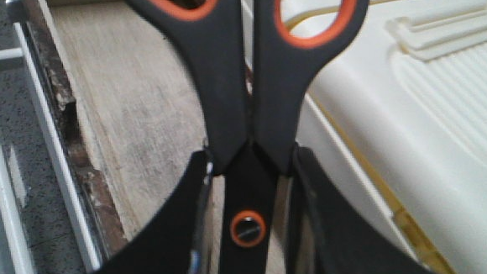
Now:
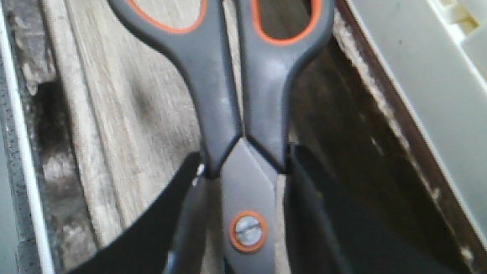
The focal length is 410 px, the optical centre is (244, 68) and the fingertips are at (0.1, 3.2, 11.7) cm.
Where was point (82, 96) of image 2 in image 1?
[84, 115]
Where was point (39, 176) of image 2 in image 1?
[66, 157]
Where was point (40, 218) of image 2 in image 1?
[70, 178]
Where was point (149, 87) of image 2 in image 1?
[123, 114]
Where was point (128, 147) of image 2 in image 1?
[112, 153]
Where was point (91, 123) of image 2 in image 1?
[90, 131]
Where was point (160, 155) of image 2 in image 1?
[134, 157]
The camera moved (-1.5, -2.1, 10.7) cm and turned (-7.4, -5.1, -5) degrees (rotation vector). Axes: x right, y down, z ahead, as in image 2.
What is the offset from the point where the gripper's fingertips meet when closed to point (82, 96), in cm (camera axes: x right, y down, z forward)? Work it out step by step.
In image 1: (84, 115)
Lens distortion: small
Corrected for the turn = (84, 115) rotated by (7.4, 5.1, 5) degrees = (124, 49)
Shift in y = 49 - 96 = -47 px
Pixels from centre = 49 - 68 = -19 px
Depth = (focal length * move down - pixels from centre * move ahead) / shift = (410 * (-2.1) - (-19) * 10.7) / (-47) = (-861 - (-203.3)) / (-47) = -657.7 / (-47) = 14.0 cm
Right of the camera = (x - centre x) * depth / focal length = (82 - 244) * 14.0 / 410 = -5.5 cm
Down from the camera = (y - centre y) * depth / focal length = (96 - 68) * 14.0 / 410 = 1.0 cm
Offset = (right, down, depth) - fingertips = (-5.5, 1.0, 14.0) - (0.1, 3.2, 11.7) = (-5.6, -2.2, 2.3) cm
Would the fingertips close on that exact spot? no
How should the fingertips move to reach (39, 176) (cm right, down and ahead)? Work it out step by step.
In image 1: (66, 157)
Lens distortion: small
Corrected for the turn = (66, 157) rotated by (7.4, 5.1, 5) degrees = (106, 87)
Shift in y = 87 - 176 = -89 px
Pixels from centre = 87 - 68 = 19 px
Depth = (focal length * move down - pixels from centre * move ahead) / shift = (410 * (-2.1) - 19 * 10.7) / (-89) = (-861 - 203.3) / (-89) = -1064.3 / (-89) = 12.0 cm
Right of the camera = (x - centre x) * depth / focal length = (39 - 244) * 12.0 / 410 = -6.0 cm
Down from the camera = (y - centre y) * depth / focal length = (176 - 68) * 12.0 / 410 = 3.2 cm
Offset = (right, down, depth) - fingertips = (-6.0, 3.2, 12.0) - (0.1, 3.2, 11.7) = (-6.1, 0.0, 0.3) cm
Would the fingertips close on that exact spot? no
